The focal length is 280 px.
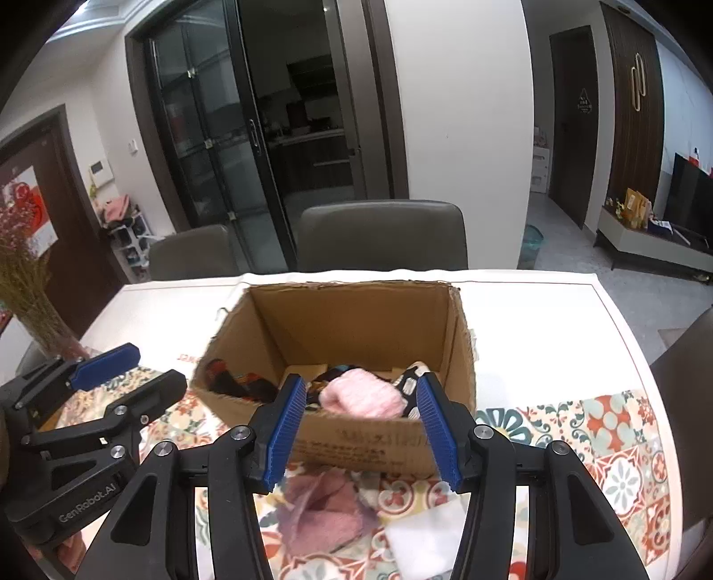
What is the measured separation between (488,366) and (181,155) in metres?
1.923

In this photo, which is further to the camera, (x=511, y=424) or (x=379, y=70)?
(x=379, y=70)

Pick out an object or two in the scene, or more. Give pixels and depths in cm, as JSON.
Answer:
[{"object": "mauve cloth", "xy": [323, 511], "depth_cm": 20.9}, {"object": "open cardboard box", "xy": [357, 312], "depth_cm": 29.8}]

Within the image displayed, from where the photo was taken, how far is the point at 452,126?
0.920m

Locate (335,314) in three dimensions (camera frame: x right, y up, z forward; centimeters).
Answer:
(-2.8, -0.8, 30.5)

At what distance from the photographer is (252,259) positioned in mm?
1791

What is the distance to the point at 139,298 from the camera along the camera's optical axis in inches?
25.08

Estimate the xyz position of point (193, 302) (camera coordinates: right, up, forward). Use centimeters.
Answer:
(-39.8, 1.2, 56.8)

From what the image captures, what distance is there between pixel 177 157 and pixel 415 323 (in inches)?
72.80

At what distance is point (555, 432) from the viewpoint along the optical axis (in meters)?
0.250

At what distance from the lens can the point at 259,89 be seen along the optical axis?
7.947ft

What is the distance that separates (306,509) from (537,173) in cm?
358.3

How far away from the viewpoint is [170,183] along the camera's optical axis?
4.461 ft

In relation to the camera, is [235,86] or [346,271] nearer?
[346,271]

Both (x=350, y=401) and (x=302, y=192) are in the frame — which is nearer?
(x=350, y=401)

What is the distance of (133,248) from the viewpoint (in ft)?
4.718

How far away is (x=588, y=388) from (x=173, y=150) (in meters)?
2.102

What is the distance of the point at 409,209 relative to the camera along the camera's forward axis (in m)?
0.528
